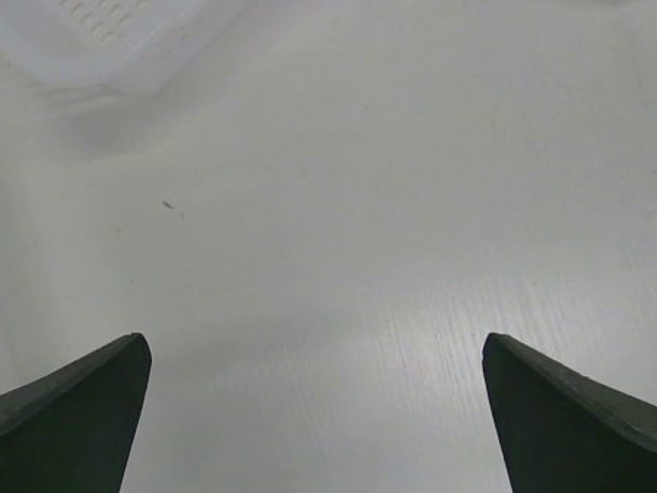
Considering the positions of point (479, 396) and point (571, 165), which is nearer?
point (479, 396)

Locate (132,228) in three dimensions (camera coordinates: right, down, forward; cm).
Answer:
(-12.1, -1.0, 34.4)

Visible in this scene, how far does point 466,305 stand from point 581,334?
6.8cm

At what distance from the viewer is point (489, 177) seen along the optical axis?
349 millimetres

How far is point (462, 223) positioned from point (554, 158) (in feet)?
0.231

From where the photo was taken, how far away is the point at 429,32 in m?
0.371

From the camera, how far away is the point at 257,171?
1.153ft

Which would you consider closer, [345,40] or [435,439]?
[435,439]

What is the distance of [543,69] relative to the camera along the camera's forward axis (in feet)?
1.196

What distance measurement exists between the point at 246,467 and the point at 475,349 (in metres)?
0.147

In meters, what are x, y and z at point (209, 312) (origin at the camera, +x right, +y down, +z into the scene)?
(-0.072, 0.040, 0.332)

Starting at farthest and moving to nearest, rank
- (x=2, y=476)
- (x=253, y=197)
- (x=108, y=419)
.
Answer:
(x=253, y=197)
(x=108, y=419)
(x=2, y=476)

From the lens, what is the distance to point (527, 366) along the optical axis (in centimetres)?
11.9

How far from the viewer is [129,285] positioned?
336 mm

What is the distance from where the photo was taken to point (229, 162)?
35.3cm

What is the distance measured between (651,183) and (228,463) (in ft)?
0.983

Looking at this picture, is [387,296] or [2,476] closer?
[2,476]

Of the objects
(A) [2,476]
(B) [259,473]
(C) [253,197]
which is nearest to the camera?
(A) [2,476]

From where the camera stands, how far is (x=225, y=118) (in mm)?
359

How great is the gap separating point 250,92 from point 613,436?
320 millimetres

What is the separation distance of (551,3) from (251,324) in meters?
0.278

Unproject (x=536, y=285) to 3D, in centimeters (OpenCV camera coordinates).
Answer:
(11.9, 2.3, 33.3)

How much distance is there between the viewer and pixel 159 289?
0.336 meters
